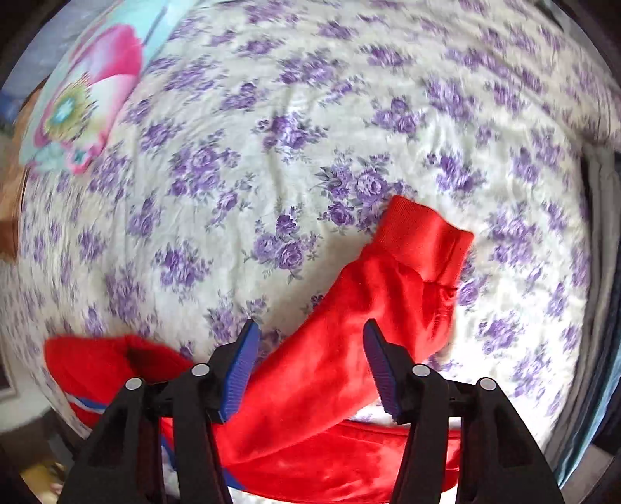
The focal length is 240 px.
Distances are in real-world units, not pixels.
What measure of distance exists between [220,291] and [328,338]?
0.332 feet

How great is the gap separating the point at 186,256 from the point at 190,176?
7.9 centimetres

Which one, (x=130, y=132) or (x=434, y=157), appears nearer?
(x=434, y=157)

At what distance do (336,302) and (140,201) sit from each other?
0.230 meters

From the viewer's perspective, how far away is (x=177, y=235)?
20.3 centimetres

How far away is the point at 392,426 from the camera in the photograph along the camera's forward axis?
0.182 m

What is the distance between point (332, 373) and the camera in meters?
0.168

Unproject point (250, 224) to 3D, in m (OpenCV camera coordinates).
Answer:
(-0.052, -0.033, 0.195)

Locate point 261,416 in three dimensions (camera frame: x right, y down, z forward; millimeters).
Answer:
(-43, 130, 171)

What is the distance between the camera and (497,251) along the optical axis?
0.175m

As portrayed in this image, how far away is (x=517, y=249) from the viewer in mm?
172

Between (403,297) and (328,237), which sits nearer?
(403,297)

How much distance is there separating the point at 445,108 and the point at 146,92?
0.375 m

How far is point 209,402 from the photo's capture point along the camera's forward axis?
62mm

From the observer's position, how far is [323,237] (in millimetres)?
188

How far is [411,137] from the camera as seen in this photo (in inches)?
7.20

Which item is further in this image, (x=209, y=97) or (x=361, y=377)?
(x=209, y=97)

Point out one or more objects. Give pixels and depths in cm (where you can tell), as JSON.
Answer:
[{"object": "bright flowered pillow", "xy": [78, 109]}, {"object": "ribbed cuff", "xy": [423, 237], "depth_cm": 16.9}, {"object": "red pant leg", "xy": [349, 349], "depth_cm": 16.7}, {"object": "bedspread", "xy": [272, 116], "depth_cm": 19.5}]
